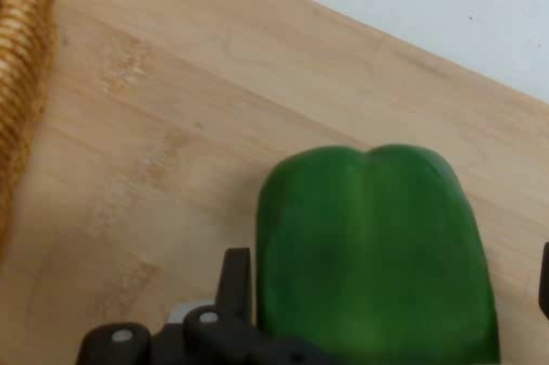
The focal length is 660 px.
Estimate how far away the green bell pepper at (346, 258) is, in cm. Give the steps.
Physical span ≈ 6.1 cm
Endpoints: (257, 262), (485, 254)
Apparent span = √((485 − 257)² + (262 − 254)²) = 228 px
Depth = focal length × physical span / apparent span = 660 × 6.1 / 228 = 17.7 cm
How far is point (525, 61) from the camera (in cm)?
25.2
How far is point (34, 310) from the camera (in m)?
0.22
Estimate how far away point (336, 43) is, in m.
0.25
